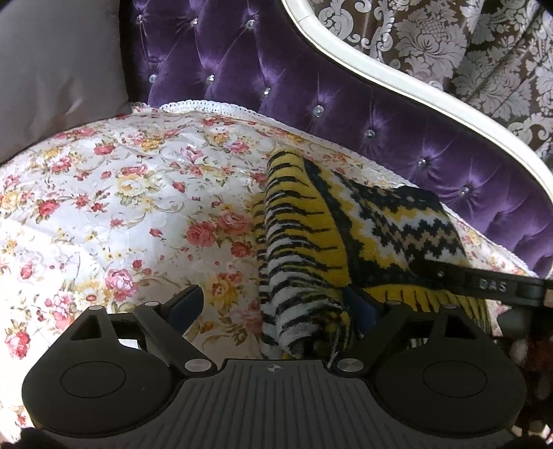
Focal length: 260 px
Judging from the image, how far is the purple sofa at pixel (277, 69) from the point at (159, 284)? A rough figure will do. The direct distance between the purple sofa at pixel (277, 69) and the point at (159, 284) works out to 37 cm.
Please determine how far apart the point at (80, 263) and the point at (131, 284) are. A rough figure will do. Between the point at (80, 263) and the point at (131, 284), the distance is 4 cm.
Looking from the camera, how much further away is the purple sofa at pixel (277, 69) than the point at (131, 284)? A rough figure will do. Relative to the camera, the purple sofa at pixel (277, 69) is deeper than the point at (131, 284) by 21 cm.
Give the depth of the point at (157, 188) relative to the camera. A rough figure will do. The image puts the point at (157, 188) at a depth of 22 cm.
